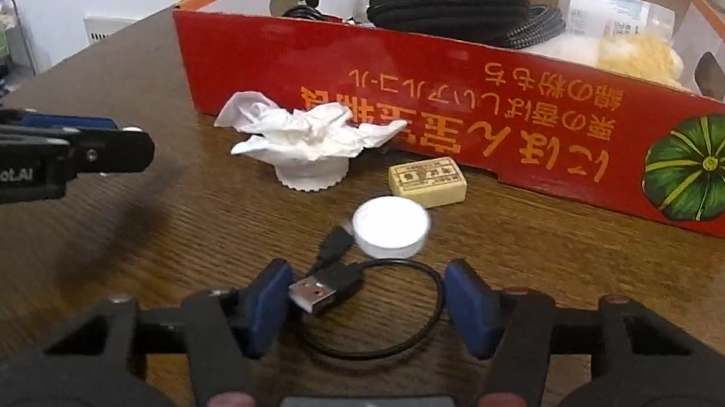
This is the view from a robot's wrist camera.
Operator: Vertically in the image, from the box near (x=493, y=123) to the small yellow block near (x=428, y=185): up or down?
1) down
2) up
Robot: 1)
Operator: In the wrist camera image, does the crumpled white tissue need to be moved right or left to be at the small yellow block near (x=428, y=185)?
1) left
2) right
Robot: 2)
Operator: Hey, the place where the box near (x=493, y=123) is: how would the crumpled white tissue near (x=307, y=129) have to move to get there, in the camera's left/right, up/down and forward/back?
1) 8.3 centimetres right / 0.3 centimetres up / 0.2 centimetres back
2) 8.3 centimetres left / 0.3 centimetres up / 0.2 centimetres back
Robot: 1)
